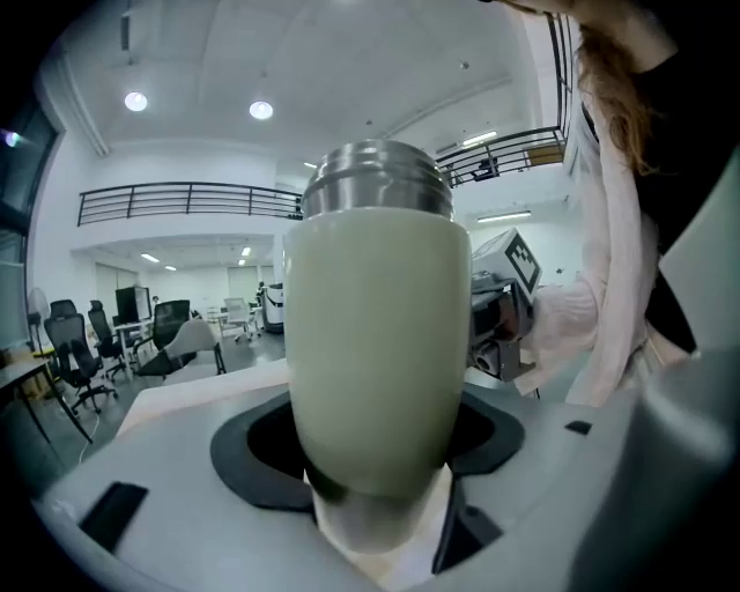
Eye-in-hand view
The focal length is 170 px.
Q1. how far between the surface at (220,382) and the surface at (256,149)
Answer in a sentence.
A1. The distance from the surface at (220,382) to the surface at (256,149) is 5.97 meters.

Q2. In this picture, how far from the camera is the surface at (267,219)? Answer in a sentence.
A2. Looking through the camera, the surface at (267,219) is about 3.91 meters away.

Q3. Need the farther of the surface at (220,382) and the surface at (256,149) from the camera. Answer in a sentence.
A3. Out of the surface at (220,382) and the surface at (256,149), the one further from the camera is the surface at (256,149).

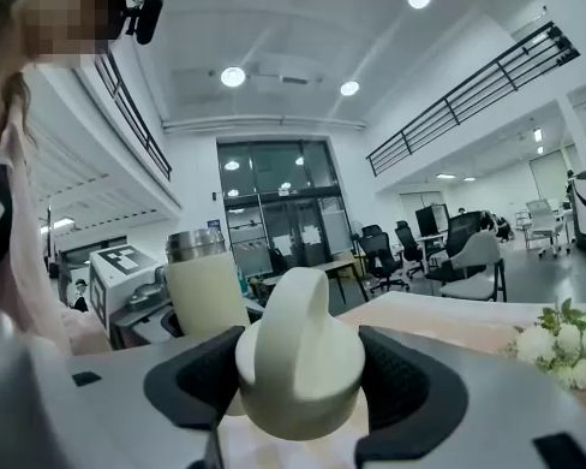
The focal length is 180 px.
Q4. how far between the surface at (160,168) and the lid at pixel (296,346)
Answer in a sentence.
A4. The distance from the surface at (160,168) to the lid at pixel (296,346) is 4.70 meters.

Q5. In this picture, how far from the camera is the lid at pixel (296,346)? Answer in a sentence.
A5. Looking through the camera, the lid at pixel (296,346) is about 0.08 meters away.

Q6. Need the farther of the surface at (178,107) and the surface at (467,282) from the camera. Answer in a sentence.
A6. Out of the surface at (178,107) and the surface at (467,282), the one further from the camera is the surface at (178,107).

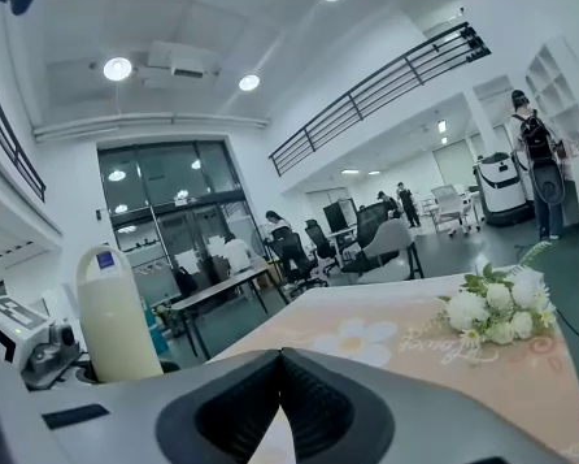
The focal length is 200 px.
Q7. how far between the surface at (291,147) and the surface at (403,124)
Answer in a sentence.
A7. The distance from the surface at (291,147) to the surface at (403,124) is 3.16 meters.

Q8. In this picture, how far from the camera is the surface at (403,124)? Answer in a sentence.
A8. Looking through the camera, the surface at (403,124) is about 3.63 meters away.

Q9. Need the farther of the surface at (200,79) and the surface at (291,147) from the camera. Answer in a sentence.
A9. Out of the surface at (200,79) and the surface at (291,147), the one further from the camera is the surface at (291,147).

